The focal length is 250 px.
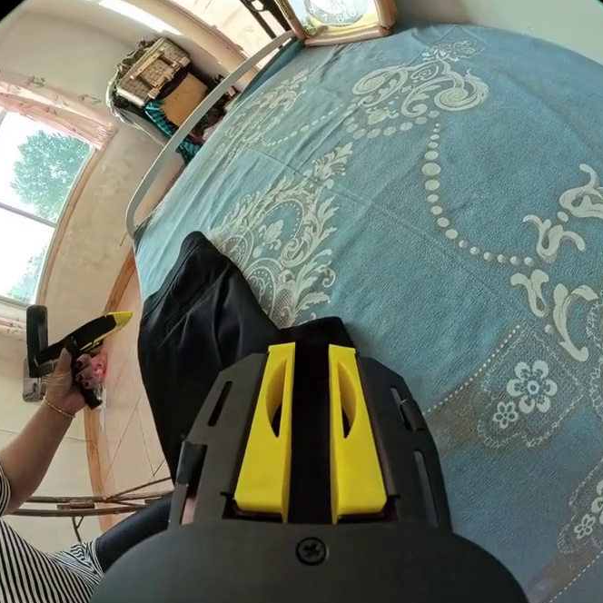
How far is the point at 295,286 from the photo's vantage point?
35.3cm

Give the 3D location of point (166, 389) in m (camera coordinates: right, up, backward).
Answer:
(-0.249, -0.149, -0.409)

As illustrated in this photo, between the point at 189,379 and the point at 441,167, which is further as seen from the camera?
the point at 189,379

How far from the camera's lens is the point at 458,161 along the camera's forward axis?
0.268 metres

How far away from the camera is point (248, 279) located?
42.0 cm

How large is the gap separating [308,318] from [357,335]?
7.4cm

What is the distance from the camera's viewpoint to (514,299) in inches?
7.40

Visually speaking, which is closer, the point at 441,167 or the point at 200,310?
the point at 441,167

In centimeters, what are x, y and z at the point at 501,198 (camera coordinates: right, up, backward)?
(21.5, 12.6, -22.2)

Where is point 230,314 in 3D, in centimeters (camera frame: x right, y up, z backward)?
(-10.5, -1.7, -37.0)

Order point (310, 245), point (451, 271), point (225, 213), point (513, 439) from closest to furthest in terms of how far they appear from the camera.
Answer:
point (513, 439)
point (451, 271)
point (310, 245)
point (225, 213)

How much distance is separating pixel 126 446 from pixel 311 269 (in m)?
3.078

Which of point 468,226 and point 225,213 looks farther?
point 225,213

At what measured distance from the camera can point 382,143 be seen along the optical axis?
35.1cm

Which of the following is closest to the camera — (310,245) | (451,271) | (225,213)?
(451,271)

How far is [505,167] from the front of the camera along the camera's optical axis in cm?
22.7

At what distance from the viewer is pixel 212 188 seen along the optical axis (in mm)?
652

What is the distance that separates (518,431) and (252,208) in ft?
1.720

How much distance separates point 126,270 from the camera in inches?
125.15

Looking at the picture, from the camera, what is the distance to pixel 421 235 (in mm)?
267

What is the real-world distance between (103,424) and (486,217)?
176.64 inches

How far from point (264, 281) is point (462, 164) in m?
0.320

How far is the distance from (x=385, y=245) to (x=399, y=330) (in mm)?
104
